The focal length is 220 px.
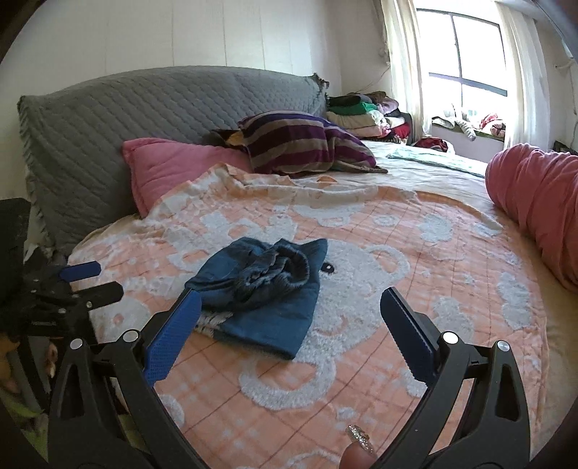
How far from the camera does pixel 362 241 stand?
0.448 meters

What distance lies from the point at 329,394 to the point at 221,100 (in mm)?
1182

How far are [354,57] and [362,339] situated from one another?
305.0 centimetres

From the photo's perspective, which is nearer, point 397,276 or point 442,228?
point 397,276

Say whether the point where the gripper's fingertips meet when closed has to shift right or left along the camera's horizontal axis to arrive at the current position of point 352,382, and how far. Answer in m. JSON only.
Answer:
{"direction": "right", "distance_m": 0.069}

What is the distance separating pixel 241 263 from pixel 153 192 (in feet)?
1.572

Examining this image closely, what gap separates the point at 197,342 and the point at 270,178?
604 mm

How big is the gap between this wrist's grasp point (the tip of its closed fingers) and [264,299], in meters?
0.177

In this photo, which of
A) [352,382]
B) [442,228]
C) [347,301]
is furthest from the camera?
[442,228]

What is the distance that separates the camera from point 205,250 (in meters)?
0.469

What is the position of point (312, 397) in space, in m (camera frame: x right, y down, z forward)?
(0.025, 0.176, 0.184)

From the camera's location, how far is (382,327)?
265mm

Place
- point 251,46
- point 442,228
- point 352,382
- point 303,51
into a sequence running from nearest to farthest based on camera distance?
point 352,382
point 442,228
point 251,46
point 303,51

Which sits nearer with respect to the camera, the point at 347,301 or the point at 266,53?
the point at 347,301

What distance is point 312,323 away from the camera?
0.280 m

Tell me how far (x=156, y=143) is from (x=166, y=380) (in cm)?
79.2

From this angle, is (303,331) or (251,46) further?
(251,46)

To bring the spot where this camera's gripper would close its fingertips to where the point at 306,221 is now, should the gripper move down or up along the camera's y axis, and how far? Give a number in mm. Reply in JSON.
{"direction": "up", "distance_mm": 57}

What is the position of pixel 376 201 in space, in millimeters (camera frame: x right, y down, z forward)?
(256, -84, 608)

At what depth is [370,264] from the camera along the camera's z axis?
0.389 m

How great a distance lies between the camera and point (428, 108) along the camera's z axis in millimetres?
1939

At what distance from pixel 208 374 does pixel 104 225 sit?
0.695 m

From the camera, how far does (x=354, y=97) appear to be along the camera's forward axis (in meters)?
1.629

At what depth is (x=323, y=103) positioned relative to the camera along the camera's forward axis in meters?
1.725

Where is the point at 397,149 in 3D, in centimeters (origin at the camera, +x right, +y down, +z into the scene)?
(75.3, -55.9, 133.3)

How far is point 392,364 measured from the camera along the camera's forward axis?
0.210 metres

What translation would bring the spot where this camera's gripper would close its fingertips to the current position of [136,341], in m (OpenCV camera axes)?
(-0.057, 0.004, -0.070)
